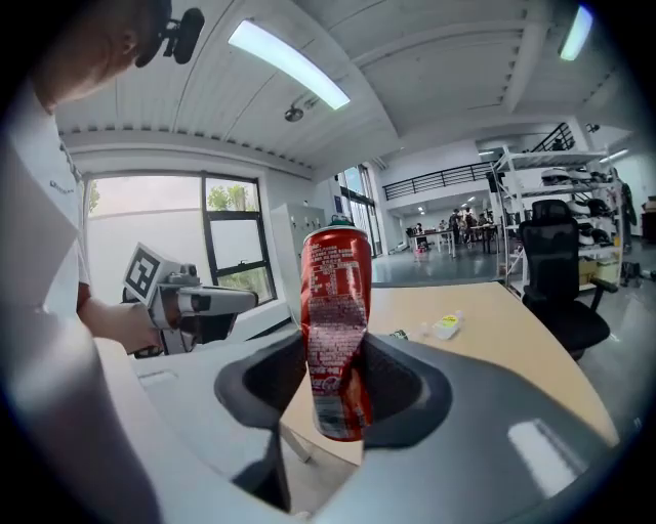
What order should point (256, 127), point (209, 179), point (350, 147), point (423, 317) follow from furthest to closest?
point (350, 147)
point (209, 179)
point (256, 127)
point (423, 317)

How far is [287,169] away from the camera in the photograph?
8.275 ft

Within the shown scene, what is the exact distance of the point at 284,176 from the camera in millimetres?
2622

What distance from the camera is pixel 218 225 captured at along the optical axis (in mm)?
2020

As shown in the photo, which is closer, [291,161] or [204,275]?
[204,275]

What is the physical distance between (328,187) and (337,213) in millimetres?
691

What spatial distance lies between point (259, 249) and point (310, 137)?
2.033m

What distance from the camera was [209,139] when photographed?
137.3cm

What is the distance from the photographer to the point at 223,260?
2.092m

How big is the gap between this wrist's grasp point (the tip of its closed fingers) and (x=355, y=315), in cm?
3.1

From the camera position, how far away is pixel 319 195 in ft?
11.098

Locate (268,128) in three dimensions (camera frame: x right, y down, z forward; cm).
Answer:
(-87.0, -172.2, 159.8)

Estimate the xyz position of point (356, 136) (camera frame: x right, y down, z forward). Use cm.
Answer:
(36.6, -199.3, 213.2)

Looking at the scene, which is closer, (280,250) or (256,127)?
(256,127)

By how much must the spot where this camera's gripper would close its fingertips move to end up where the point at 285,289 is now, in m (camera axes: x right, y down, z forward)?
(-0.813, 0.475, 2.423)

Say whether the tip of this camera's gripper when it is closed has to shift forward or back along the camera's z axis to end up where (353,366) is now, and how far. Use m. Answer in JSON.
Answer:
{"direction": "back", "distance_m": 0.023}

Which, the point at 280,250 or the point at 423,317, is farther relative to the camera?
the point at 280,250

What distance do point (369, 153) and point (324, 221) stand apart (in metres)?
1.456

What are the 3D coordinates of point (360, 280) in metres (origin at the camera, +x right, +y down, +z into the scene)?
(0.017, 0.014, 0.096)

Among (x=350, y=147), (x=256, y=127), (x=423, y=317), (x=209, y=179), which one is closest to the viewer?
(x=423, y=317)

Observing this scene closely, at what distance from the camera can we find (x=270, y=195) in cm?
239.6

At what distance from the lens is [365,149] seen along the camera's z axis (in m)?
2.325

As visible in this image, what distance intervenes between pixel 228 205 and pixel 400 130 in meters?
3.002

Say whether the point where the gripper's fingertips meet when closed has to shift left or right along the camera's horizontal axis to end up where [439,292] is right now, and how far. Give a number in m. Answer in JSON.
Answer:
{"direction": "right", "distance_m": 0.665}

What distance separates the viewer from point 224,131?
138.4 cm

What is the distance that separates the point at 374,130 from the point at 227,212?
8.747ft

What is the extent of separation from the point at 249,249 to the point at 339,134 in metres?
2.384
